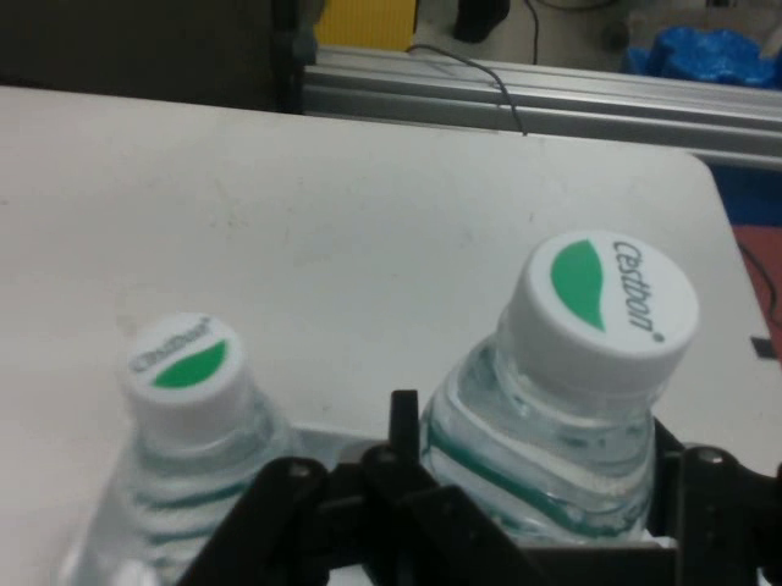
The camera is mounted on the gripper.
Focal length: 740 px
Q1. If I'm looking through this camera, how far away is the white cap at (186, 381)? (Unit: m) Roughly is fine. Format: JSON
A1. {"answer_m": 0.18}

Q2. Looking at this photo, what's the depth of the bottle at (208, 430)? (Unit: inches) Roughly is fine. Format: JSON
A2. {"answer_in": 8}

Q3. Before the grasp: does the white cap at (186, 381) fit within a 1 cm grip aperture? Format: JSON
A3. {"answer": false}

